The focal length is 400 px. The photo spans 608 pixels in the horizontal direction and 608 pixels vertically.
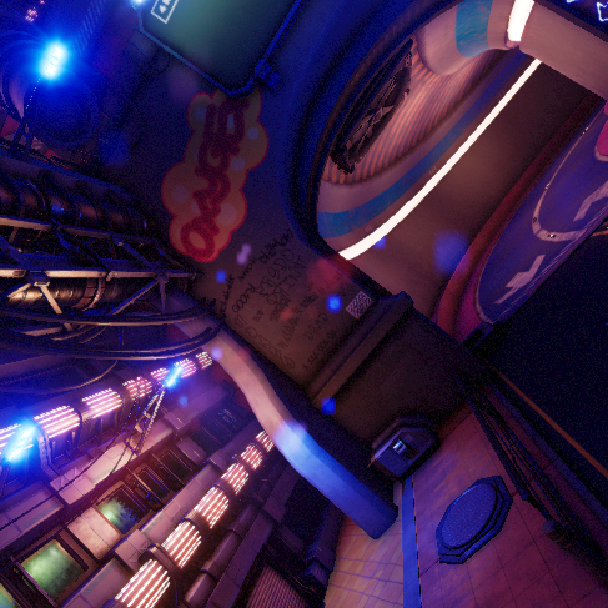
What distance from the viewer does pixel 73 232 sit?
467 inches

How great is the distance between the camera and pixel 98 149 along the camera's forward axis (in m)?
17.1

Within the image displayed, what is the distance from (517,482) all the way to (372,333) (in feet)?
29.0

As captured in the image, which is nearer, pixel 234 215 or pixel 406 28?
pixel 234 215

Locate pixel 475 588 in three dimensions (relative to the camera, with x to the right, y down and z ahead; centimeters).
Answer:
(296, 499, 695)

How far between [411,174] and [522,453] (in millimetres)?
37185

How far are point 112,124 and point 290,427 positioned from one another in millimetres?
14352

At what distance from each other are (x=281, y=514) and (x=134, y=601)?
6.53 metres

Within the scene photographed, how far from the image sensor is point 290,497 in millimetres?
15226

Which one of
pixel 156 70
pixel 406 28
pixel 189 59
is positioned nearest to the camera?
pixel 189 59

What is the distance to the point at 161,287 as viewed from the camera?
13.7 metres

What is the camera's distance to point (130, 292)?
12.8 metres

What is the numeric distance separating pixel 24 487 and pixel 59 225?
7.12 meters

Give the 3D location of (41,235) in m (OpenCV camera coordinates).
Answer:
(-7.90, -2.05, 11.48)

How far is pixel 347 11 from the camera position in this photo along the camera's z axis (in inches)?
613

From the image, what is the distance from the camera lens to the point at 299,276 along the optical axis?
51.8 feet

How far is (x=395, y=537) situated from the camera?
1083cm

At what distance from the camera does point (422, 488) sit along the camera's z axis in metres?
11.7

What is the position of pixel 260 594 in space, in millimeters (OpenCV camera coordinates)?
(-1277, 8421, 10899)

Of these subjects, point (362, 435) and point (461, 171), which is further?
point (461, 171)

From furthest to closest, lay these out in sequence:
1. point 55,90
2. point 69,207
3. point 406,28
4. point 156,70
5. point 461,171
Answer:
point 461,171
point 406,28
point 156,70
point 55,90
point 69,207

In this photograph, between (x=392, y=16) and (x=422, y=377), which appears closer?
(x=422, y=377)

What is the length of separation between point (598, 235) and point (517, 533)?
514 inches
